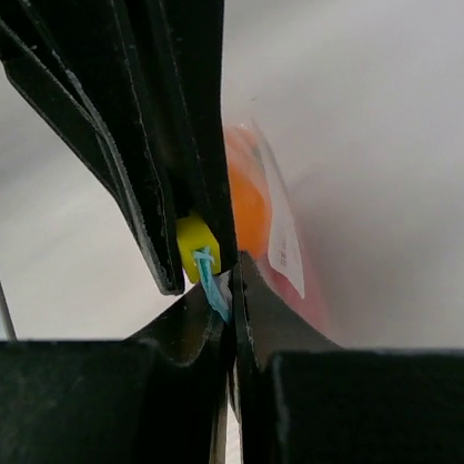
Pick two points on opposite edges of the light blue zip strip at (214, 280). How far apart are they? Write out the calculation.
Actual size ≈ 1.6 cm
Edge pixels: (203, 248), (229, 320)
Apparent size = √((229 - 203)² + (320 - 248)²) = 77 px
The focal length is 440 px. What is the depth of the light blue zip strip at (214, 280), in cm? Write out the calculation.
Depth = focal length · actual size / apparent size = 440 · 1.6 / 77 = 9.1 cm
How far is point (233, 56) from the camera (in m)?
0.43
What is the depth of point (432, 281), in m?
0.29
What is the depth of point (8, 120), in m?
0.47
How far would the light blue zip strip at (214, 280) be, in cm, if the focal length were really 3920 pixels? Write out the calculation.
Depth = focal length · actual size / apparent size = 3920 · 1.6 / 77 = 81.5 cm
